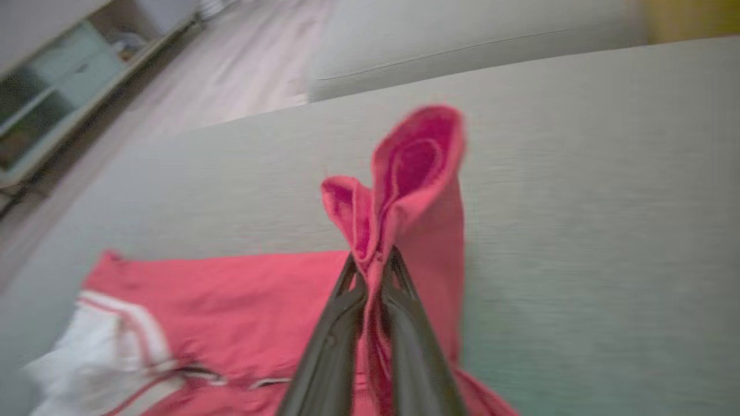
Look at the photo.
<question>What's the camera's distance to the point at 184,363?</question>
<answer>about 0.185 m</answer>
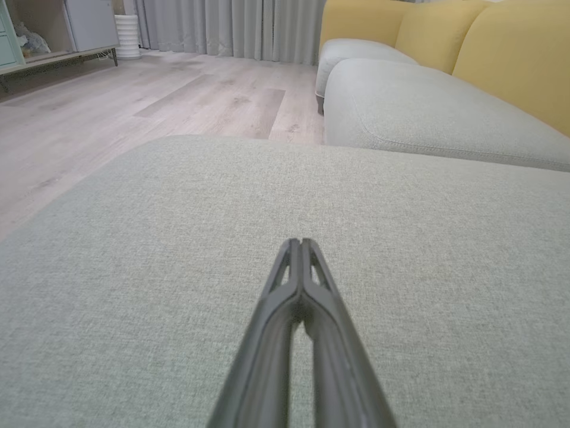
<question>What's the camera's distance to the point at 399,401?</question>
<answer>about 0.136 m</answer>
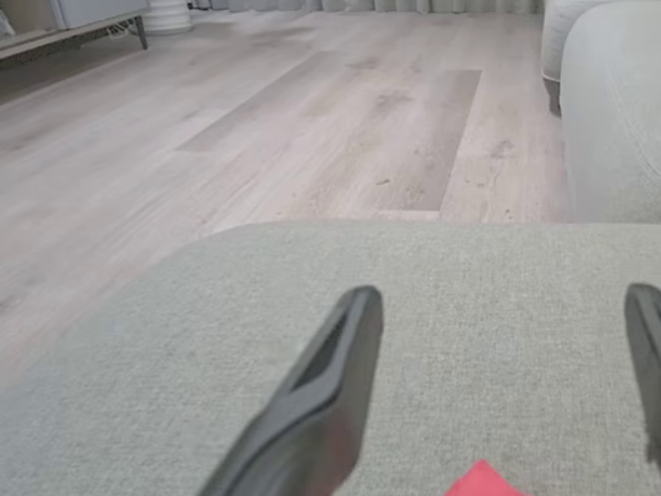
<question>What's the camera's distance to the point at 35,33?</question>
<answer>about 2.403 m</answer>
